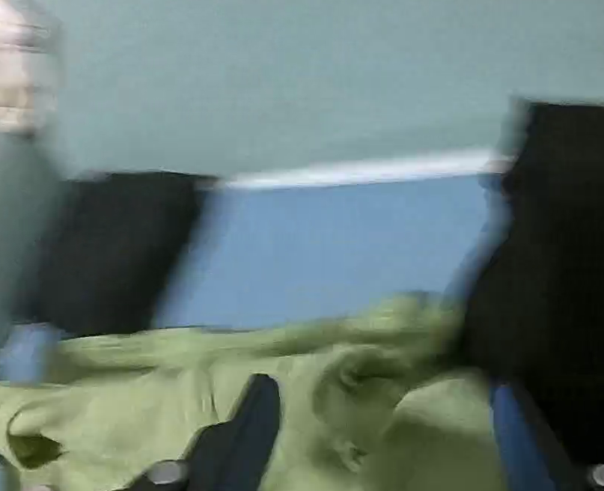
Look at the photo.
The point at (x=561, y=1) has a depth from the camera of 26.4 cm.
The depth of the point at (x=143, y=68) is 46.6 cm.
Checking the point at (x=274, y=99) against the point at (x=180, y=119), the one with less depth is the point at (x=274, y=99).
In the comparison between the point at (x=110, y=191) and the point at (x=528, y=460), the closer to the camera is the point at (x=528, y=460).
The point at (x=504, y=101) sits 33.9 cm from the camera.
A string stretched from the point at (x=561, y=1) to the point at (x=274, y=99) would measure 27.7 cm.
As the crow flies, the point at (x=143, y=68) to the point at (x=528, y=460) is 51.0 cm.
